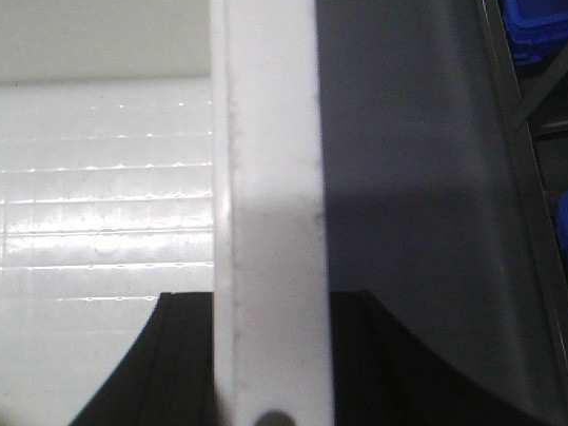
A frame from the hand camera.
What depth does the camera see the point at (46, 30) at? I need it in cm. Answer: 24.4 cm.
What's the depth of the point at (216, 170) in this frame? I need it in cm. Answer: 7.7 cm.
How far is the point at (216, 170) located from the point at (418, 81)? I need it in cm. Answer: 114.9 cm.
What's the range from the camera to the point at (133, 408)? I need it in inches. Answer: 3.0 in.
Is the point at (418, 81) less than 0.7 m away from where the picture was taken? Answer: No.
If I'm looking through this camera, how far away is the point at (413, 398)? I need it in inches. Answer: 2.9 in.
